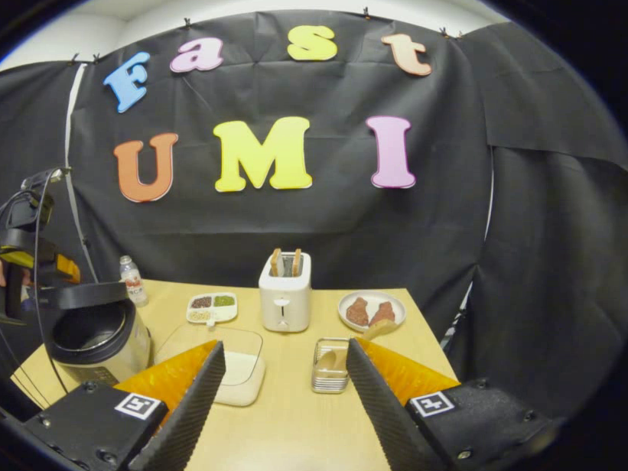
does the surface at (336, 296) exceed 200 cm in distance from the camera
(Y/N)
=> N.
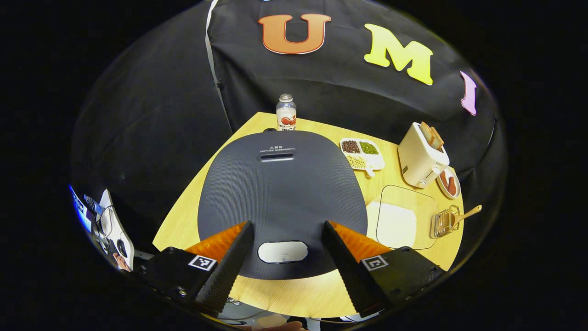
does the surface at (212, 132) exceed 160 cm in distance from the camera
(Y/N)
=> N.
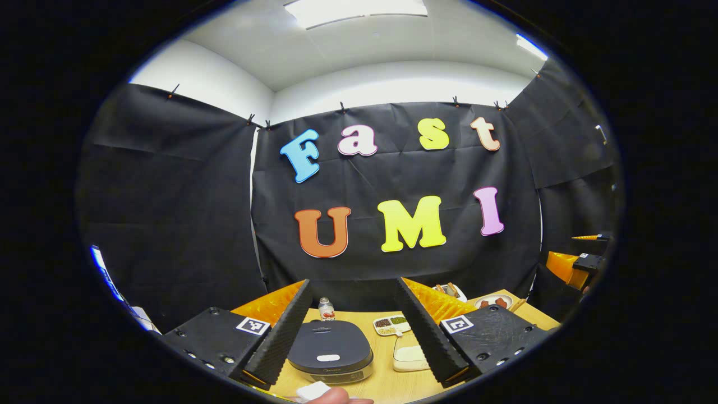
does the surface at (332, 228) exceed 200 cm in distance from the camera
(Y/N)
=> N.
